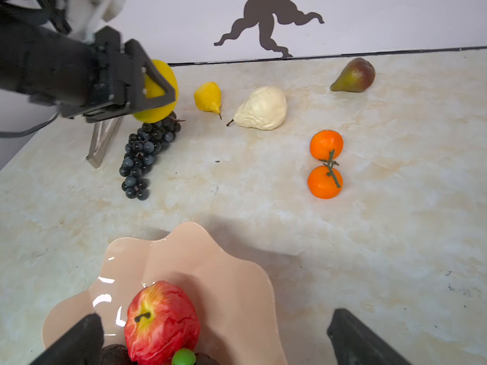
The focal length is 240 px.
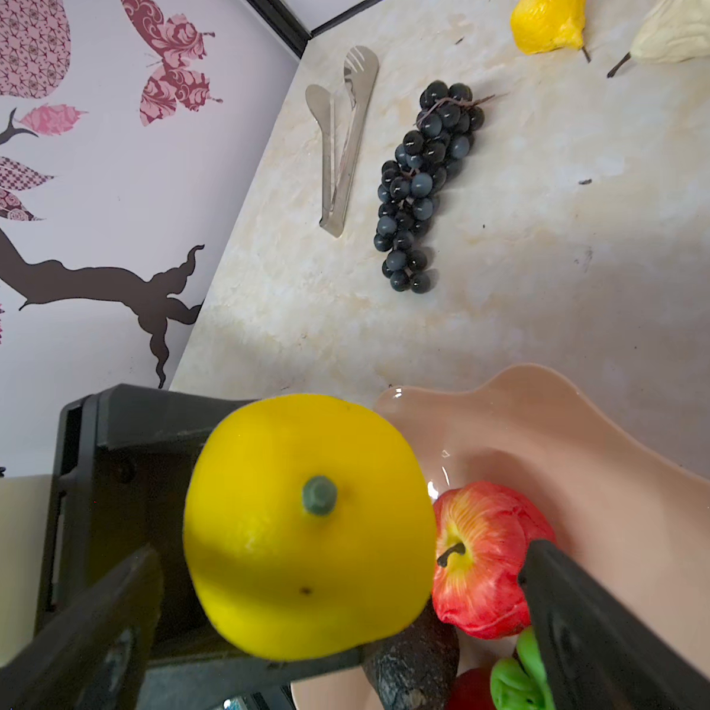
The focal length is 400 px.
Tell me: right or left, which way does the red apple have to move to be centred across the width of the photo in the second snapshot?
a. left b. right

a. left

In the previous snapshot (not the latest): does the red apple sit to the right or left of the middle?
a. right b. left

b. left

